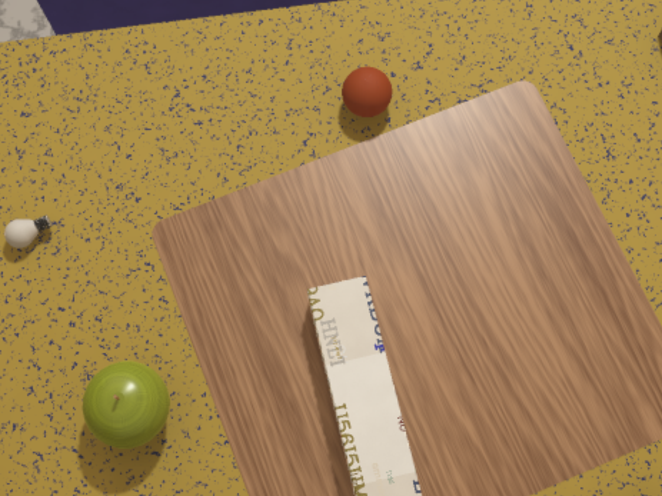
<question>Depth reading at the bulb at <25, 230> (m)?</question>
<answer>roughly 0.833 meters</answer>
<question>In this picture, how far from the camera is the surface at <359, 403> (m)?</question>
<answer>roughly 0.770 meters</answer>
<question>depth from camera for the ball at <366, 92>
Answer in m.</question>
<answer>roughly 0.844 meters</answer>
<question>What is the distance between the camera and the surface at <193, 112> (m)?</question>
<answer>roughly 0.885 meters</answer>
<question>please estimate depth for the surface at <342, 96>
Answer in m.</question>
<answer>roughly 0.864 meters</answer>
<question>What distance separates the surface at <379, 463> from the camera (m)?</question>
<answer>roughly 0.757 meters</answer>
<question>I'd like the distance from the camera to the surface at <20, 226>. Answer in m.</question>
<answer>roughly 0.833 meters</answer>
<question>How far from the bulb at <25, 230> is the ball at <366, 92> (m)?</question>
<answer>roughly 0.303 meters</answer>
